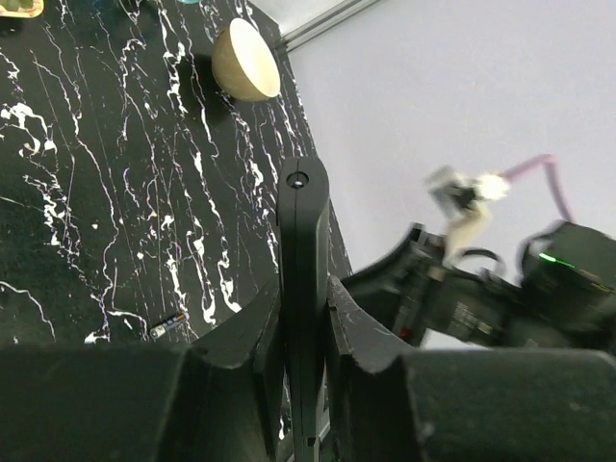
* **depth of pixel (482, 91):** 72.4 cm.
* **pixel (169, 75) vs pixel (165, 353) nearer:** Pixel (165, 353).
* **camera-to-pixel (496, 150) distance:** 72.4 cm.
* **pixel (412, 235) distance from viewpoint:** 33.7 cm.
* **less depth (pixel (372, 174) vs pixel (165, 444)):** Pixel (165, 444).
* **distance pixel (482, 91) to pixel (372, 174):** 26.6 cm.
